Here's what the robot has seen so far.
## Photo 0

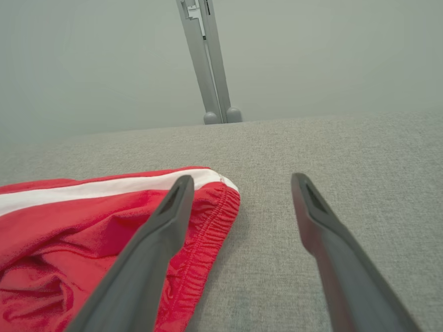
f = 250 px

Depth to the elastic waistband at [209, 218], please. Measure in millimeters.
170 millimetres
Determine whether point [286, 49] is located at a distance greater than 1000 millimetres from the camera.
no
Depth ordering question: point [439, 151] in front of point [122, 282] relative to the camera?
no
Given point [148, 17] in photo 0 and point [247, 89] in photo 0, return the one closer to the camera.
point [148, 17] in photo 0
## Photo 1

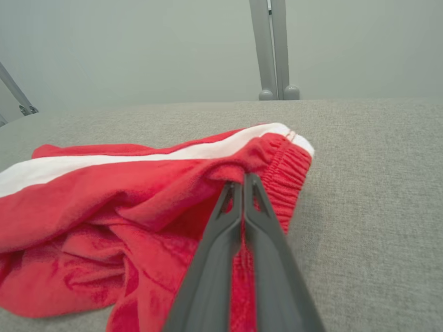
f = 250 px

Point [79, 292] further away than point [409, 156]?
no
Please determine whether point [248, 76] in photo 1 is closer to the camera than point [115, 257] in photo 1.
no
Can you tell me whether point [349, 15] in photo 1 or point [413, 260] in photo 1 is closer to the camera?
point [413, 260] in photo 1
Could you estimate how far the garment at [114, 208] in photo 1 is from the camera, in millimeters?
150 millimetres
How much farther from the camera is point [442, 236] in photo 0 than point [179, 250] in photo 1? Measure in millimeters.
24 millimetres
